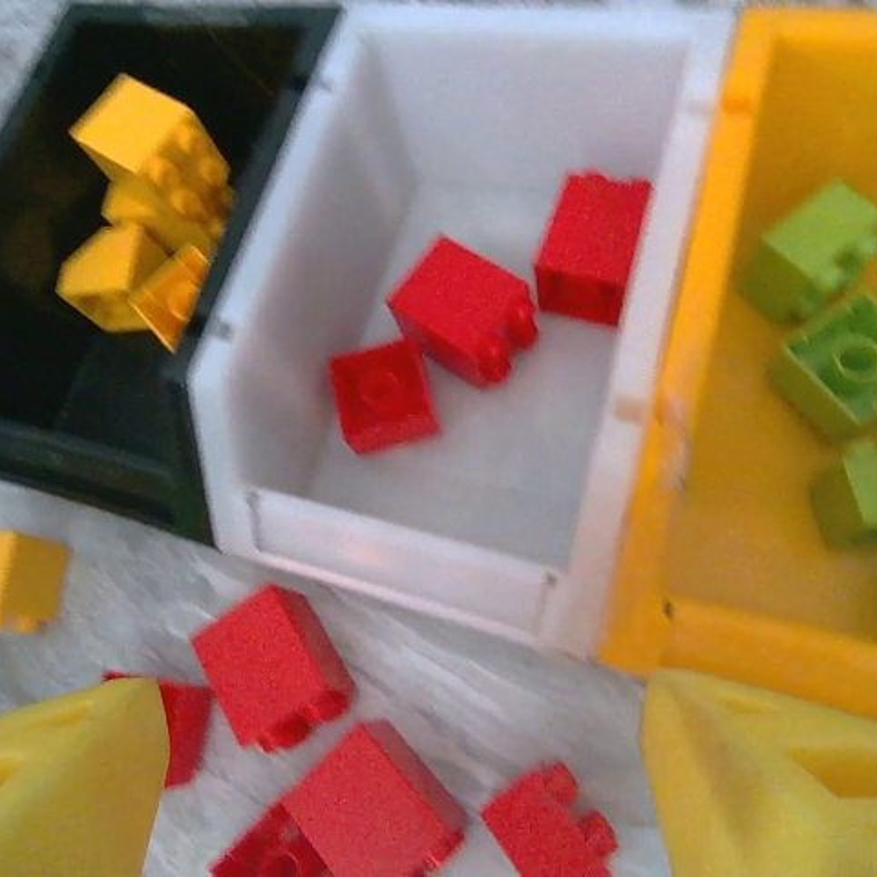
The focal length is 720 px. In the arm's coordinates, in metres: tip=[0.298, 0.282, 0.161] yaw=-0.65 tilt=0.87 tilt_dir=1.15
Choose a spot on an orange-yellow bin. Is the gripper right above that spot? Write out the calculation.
Orange-yellow bin: at (731, 589)
Spot straight below the gripper: (525, 724)
Offset right in the picture ≈ 0.066 m
Offset up in the picture ≈ 0.036 m
Picture right, in the arm's axes = (cos(yaw), sin(yaw)) = (cos(-0.65), sin(-0.65)) = (0.796, -0.605)
Picture up, in the arm's axes = (-sin(yaw), cos(yaw)) = (0.605, 0.796)
Move = offset right · picture right + offset up · picture up = 0.066 · (0.796, -0.605) + 0.036 · (0.605, 0.796) = (0.074, -0.011) m
Goal = tip + move = (0.298, 0.282) + (0.074, -0.011) = (0.372, 0.271) m
Length of the move = √(0.074² + (-0.011)²) = 0.075 m
Lined up (within 0.02 m)? 0.075 ≥ 0.02, so no
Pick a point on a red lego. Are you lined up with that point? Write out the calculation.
Red lego: at (459, 306)
Spot straight below the gripper: (525, 724)
Offset right in the picture ≈ -0.007 m
Offset up in the picture ≈ 0.128 m
Picture right, in the arm's axes = (cos(yaw), sin(yaw)) = (cos(-0.65), sin(-0.65)) = (0.796, -0.605)
Picture up, in the arm's axes = (-sin(yaw), cos(yaw)) = (0.605, 0.796)
Move = offset right · picture right + offset up · picture up = -0.007 · (0.796, -0.605) + 0.128 · (0.605, 0.796) = (0.072, 0.106) m
Goal = tip + move = (0.298, 0.282) + (0.072, 0.106) = (0.370, 0.388) m
Length of the move = √(0.072² + 0.106²) = 0.128 m
Lined up (within 0.02 m)? 0.128 ≥ 0.02, so no
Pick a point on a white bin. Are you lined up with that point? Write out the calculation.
White bin: at (448, 117)
Spot straight below the gripper: (525, 724)
Offset right in the picture ≈ -0.004 m
Offset up in the picture ≈ 0.197 m
Picture right, in the arm's axes = (cos(yaw), sin(yaw)) = (cos(-0.65), sin(-0.65)) = (0.796, -0.605)
Picture up, in the arm's axes = (-sin(yaw), cos(yaw)) = (0.605, 0.796)
Move = offset right · picture right + offset up · picture up = -0.004 · (0.796, -0.605) + 0.197 · (0.605, 0.796) = (0.116, 0.159) m
Goal = tip + move = (0.298, 0.282) + (0.116, 0.159) = (0.414, 0.441) m
Length of the move = √(0.116² + 0.159²) = 0.197 m
Lined up (within 0.02 m)? 0.197 ≥ 0.02, so no
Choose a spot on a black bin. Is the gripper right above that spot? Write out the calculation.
Black bin: at (50, 402)
Spot straight below the gripper: (525, 724)
Offset right in the picture ≈ -0.181 m
Offset up in the picture ≈ 0.125 m
Picture right, in the arm's axes = (cos(yaw), sin(yaw)) = (cos(-0.65), sin(-0.65)) = (0.796, -0.605)
Picture up, in the arm's axes = (-sin(yaw), cos(yaw)) = (0.605, 0.796)
Move = offset right · picture right + offset up · picture up = -0.181 · (0.796, -0.605) + 0.125 · (0.605, 0.796) = (-0.068, 0.209) m
Goal = tip + move = (0.298, 0.282) + (-0.068, 0.209) = (0.230, 0.491) m
Length of the move = √((-0.068)² + 0.209²) = 0.220 m
Lined up (within 0.02 m)? 0.220 ≥ 0.02, so no
